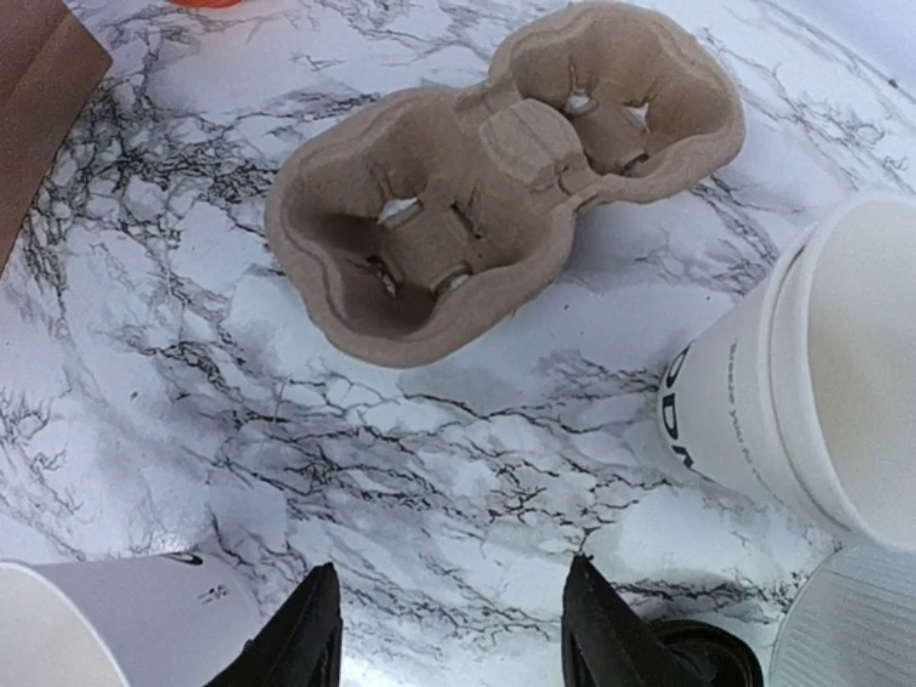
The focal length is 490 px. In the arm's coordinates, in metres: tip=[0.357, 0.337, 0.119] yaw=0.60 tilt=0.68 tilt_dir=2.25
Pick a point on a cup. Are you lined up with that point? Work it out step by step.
Cup: at (153, 621)
Where the gripper would land if lowered straight down: (465, 521)
Offset right in the image ≈ -0.093 m
Offset up in the image ≈ -0.027 m
Image right, in the arm's axes = (cos(yaw), sin(yaw)) = (cos(0.60), sin(0.60)) = (0.825, 0.565)
Image up, in the arm's axes = (-sin(yaw), cos(yaw)) = (-0.565, 0.825)
Move = offset right * image right + offset up * image up = -0.093 * (0.825, 0.565) + (-0.027) * (-0.565, 0.825) = (-0.061, -0.075) m
Target = tip + move = (0.357, 0.337) + (-0.061, -0.075) = (0.296, 0.262) m
Length of the move = sqrt((-0.061)^2 + (-0.075)^2) = 0.097 m
Lined up (within 0.02 m)? 0.097 >= 0.02, so no
